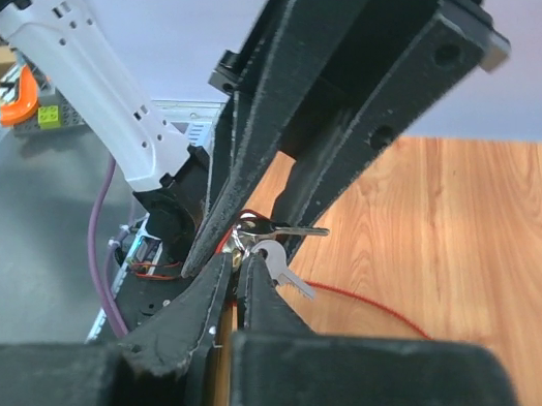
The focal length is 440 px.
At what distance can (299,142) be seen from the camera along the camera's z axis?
0.619 feet

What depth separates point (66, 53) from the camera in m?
0.360

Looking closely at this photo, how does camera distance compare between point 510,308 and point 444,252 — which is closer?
point 510,308

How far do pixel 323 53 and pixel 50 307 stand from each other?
50.5 cm

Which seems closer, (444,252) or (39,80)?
(444,252)

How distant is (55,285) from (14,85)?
1.410 ft

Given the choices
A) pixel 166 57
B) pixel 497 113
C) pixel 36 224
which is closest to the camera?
pixel 36 224

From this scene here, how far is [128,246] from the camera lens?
576 mm

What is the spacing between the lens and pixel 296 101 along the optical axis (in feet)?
0.489

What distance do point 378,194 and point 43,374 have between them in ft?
1.955

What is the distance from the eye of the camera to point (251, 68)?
173 millimetres

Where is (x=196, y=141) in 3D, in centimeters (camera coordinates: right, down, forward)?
(-12.1, -10.0, 71.3)

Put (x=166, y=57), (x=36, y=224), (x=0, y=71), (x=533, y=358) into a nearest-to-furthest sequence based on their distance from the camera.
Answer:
(x=533, y=358)
(x=36, y=224)
(x=166, y=57)
(x=0, y=71)

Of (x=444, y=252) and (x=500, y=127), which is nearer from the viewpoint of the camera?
(x=444, y=252)

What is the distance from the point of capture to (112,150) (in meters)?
0.418

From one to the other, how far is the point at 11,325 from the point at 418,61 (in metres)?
0.545

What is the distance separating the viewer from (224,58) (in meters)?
0.201

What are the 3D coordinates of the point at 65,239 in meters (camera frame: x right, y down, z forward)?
(-0.281, 0.050, 0.592)

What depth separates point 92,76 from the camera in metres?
0.377

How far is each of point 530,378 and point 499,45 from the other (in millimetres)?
397

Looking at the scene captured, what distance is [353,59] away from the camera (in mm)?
162

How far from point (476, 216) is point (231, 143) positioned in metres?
0.470

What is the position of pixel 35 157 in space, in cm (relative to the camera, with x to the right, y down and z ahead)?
(-39.1, -7.6, 71.8)
